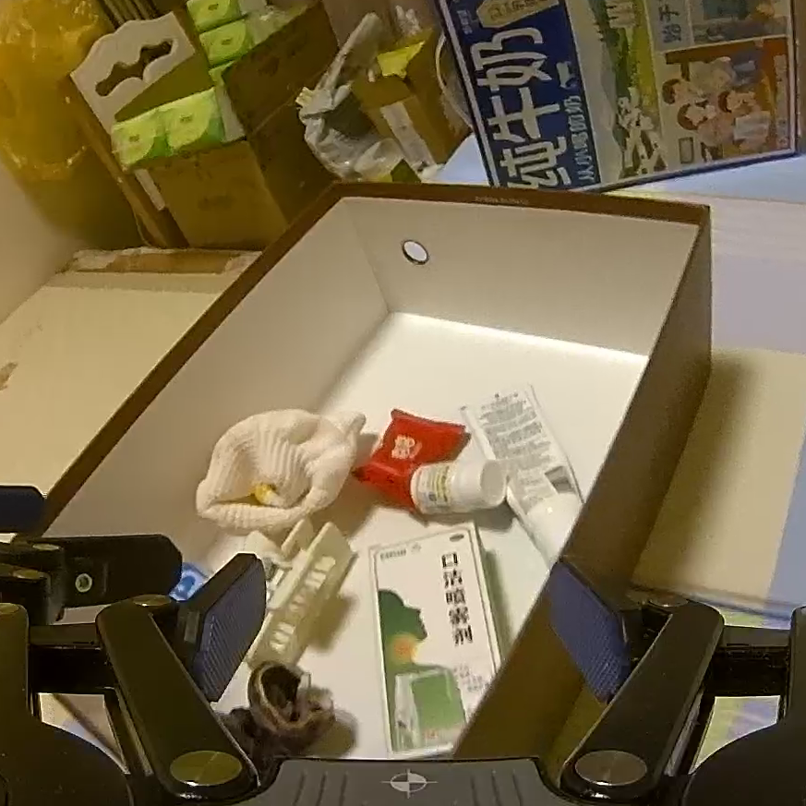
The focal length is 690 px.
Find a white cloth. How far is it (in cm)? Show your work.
Pixel: (278, 466)
Endpoints: (208, 468), (347, 476)
Apparent size = sqrt((347 - 208)^2 + (476 - 468)^2) = 139 px
Actual size: about 7.6 cm
Distance = focal length * actual size / apparent size = 690 * 7.6 / 139 = 37.7 cm
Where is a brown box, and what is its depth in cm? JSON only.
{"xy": [406, 108], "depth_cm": 103.6}
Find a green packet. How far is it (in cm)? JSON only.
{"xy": [437, 633], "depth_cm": 29.4}
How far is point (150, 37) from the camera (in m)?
1.27
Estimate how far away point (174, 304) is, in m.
1.21
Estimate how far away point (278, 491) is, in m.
0.37
